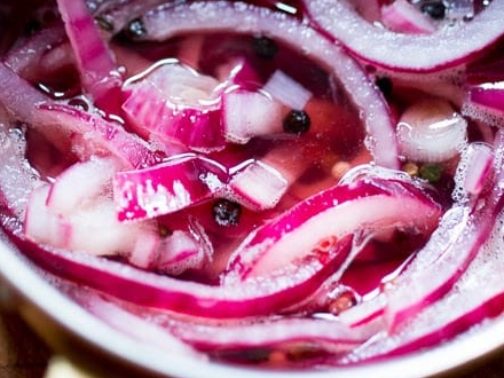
### How much does the onion piece at (x=183, y=289) measure along its longest side? In mm, please. Roughly is fine. Return JSON.
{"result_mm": 53}

